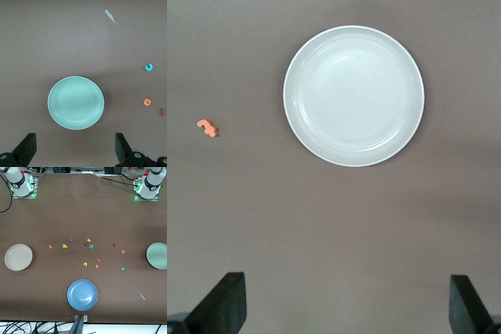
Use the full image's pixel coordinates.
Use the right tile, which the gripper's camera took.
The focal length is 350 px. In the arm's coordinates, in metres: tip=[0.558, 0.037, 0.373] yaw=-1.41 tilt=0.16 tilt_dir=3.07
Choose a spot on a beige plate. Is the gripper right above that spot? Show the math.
Beige plate: at (355, 95)
Where the gripper would land: (373, 130)
Gap right in the picture ~ -0.026 m
Gap up in the picture ~ 0.051 m
Picture right, in the arm's axes = (cos(yaw), sin(yaw)) = (cos(-1.41), sin(-1.41)) = (0.160, -0.987)
Picture up, in the arm's axes = (-sin(yaw), cos(yaw)) = (0.987, 0.160)
Move = gap right * picture right + gap up * picture up = -0.026 * (0.160, -0.987) + 0.051 * (0.987, 0.160) = (0.046, 0.034) m
Target = tip + move = (0.558, 0.037) + (0.046, 0.034) = (0.604, 0.071) m
Distance to move = sqrt(0.046**2 + 0.034**2) = 0.057 m
Lined up (within 0.02 m)? 0.057 >= 0.02, so no
